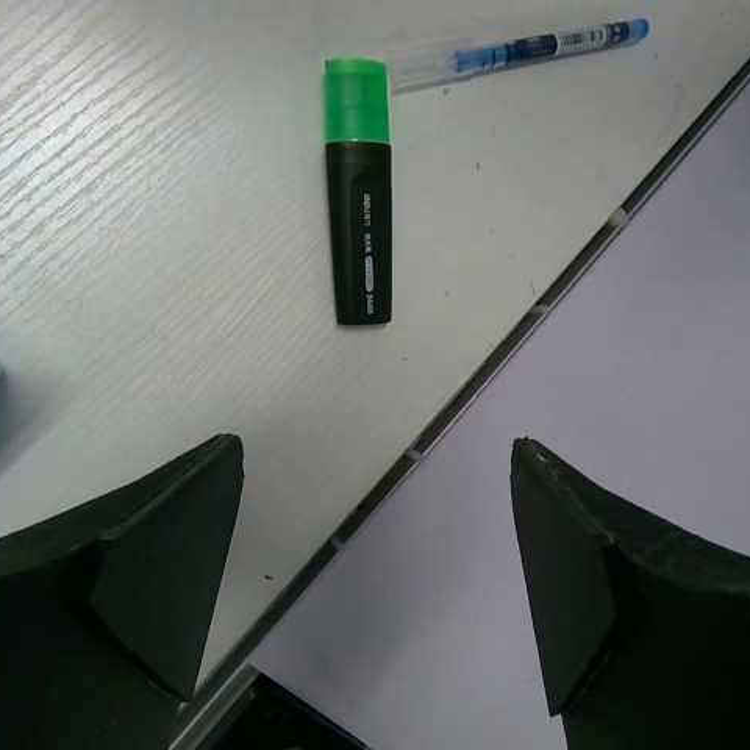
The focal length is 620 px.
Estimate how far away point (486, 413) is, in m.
0.29
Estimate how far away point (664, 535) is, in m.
0.09
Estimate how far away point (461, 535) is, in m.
0.30
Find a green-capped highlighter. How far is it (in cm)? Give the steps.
Location: (357, 110)
Opposite edges: (356, 59), (363, 323)
Size in pixels = sqrt((363 - 356)**2 + (323 - 59)**2) = 264 px
Real size ~ 10.4 cm
Distance = focal length * real size / size in pixels = 620 * 10.4 / 264 = 24.4 cm
